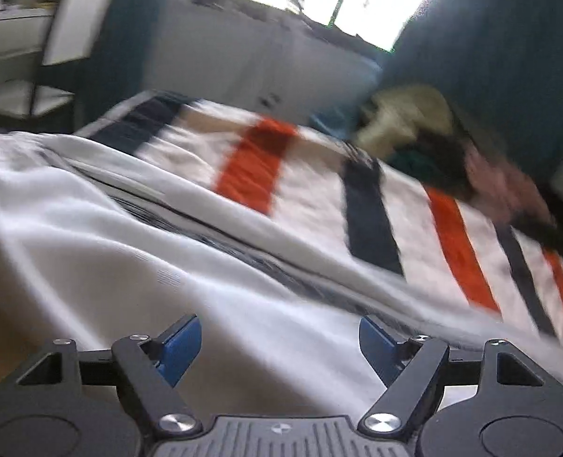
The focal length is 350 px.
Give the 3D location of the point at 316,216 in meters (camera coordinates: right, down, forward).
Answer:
(0.052, -0.018, 0.519)

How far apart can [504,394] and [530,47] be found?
216.5 cm

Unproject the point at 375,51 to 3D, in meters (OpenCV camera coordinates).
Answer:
(0.495, -0.943, 1.640)

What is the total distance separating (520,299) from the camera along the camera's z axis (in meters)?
0.558

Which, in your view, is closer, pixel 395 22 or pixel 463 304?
pixel 463 304

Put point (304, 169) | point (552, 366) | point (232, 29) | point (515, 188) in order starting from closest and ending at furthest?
1. point (552, 366)
2. point (304, 169)
3. point (515, 188)
4. point (232, 29)

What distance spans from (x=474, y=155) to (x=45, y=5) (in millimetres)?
2102

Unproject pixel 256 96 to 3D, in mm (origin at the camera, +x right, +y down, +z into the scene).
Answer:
(-128, -680, 1716)

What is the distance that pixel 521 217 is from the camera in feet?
3.997

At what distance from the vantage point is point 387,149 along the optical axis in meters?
1.369

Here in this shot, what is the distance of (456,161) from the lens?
1.374m

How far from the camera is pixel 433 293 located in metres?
0.456

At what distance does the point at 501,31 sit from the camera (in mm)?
1372

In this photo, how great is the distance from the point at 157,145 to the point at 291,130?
0.290 m

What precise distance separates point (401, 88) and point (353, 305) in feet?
4.931

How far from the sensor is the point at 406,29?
4.655 ft

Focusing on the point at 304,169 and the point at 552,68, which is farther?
the point at 552,68

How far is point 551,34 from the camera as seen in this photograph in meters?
1.319

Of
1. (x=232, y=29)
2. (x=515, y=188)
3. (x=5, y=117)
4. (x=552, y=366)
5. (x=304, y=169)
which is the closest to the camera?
(x=552, y=366)

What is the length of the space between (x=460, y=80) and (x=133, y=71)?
1.715 m

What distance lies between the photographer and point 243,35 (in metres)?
1.587

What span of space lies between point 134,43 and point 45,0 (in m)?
0.572

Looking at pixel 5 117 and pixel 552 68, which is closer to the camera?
pixel 5 117
